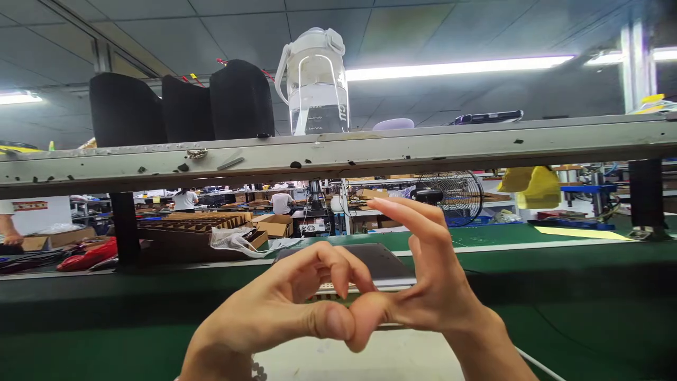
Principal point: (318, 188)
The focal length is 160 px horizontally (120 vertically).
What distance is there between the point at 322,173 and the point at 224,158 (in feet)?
1.26

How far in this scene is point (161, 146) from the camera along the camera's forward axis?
0.22 meters

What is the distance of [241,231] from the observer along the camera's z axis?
0.82 meters

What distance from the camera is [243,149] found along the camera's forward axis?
218 millimetres

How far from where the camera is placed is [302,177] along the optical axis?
0.58 metres

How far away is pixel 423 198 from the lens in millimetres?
1288

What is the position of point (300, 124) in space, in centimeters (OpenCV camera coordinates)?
(-3.0, -14.5, 28.0)

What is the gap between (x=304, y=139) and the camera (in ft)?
0.71

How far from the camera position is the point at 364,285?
0.11 m

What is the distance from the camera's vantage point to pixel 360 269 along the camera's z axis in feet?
0.40

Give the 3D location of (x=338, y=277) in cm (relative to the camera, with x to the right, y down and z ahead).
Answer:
(1.3, 7.3, 10.3)

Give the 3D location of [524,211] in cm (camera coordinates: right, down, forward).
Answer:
(342.9, 48.7, 272.9)

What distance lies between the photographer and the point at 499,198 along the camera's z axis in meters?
2.56
